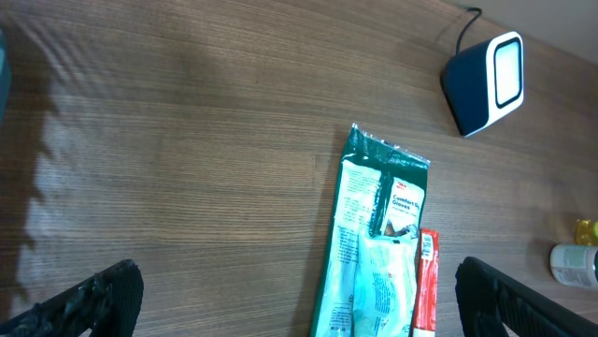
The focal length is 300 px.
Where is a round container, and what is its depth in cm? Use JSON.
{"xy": [574, 262], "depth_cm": 47.6}
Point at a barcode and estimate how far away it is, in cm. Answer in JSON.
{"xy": [426, 238], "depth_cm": 39.4}
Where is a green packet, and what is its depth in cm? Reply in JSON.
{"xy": [364, 305], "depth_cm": 31.0}
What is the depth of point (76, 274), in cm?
24.7
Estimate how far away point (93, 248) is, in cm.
25.4
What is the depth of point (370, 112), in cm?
39.6
